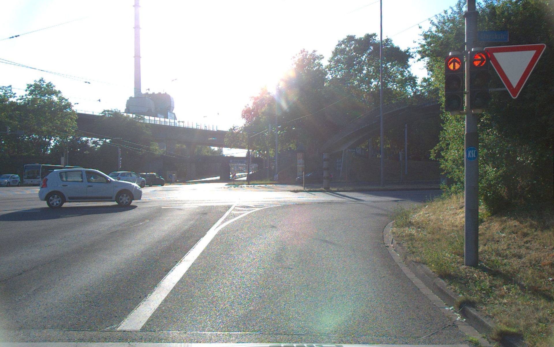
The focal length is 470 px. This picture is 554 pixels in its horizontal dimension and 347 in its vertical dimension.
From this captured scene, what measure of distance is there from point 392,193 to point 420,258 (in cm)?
2211

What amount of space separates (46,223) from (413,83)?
68534mm

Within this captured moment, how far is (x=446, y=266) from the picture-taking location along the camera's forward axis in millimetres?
6481

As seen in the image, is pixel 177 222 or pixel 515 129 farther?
pixel 177 222

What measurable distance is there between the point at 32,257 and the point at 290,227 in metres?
6.35

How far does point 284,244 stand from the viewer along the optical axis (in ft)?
31.8

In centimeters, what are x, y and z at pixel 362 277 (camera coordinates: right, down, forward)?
(119, 150, 687)

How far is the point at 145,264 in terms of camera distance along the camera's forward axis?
25.1ft

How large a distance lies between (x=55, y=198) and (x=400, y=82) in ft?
213

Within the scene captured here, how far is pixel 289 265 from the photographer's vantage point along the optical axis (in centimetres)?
760

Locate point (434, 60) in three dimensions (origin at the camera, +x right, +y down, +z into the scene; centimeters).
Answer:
(400, -274, 1221)

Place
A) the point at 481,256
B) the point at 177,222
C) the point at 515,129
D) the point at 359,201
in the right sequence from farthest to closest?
the point at 359,201, the point at 177,222, the point at 515,129, the point at 481,256

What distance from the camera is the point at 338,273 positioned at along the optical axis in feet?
23.4

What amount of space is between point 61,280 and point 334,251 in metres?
4.84

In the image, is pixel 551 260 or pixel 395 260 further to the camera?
pixel 395 260

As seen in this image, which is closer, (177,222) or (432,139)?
(177,222)

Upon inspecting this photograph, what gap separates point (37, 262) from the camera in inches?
305

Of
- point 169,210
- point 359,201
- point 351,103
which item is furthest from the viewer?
point 351,103

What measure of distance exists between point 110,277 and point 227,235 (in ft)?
14.3

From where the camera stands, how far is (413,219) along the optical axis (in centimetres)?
1335

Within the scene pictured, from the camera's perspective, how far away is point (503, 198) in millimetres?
10966

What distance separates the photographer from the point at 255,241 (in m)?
10.0

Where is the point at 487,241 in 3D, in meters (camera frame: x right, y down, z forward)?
(3.75, 1.24, 8.49)
